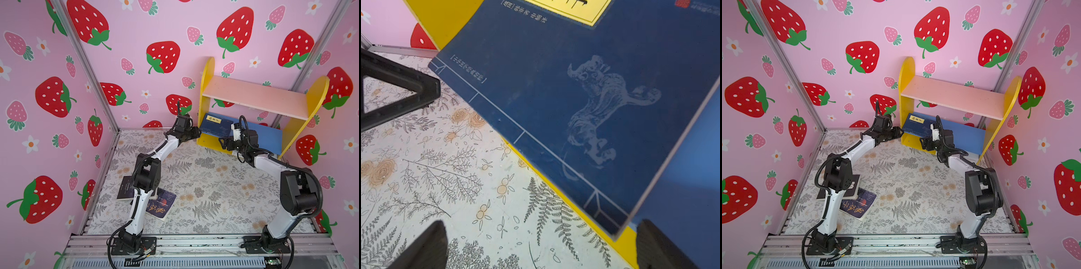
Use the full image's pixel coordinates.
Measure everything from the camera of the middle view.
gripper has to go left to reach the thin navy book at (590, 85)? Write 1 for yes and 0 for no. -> 0
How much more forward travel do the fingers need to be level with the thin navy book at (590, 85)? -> About 63 millimeters.
